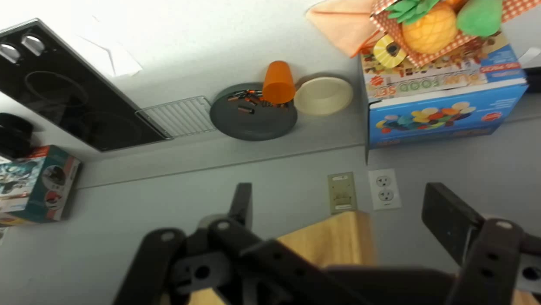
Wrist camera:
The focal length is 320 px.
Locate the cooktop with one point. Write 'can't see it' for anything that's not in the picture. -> (69, 93)
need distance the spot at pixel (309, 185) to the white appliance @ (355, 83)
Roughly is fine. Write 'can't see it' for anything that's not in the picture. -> can't see it
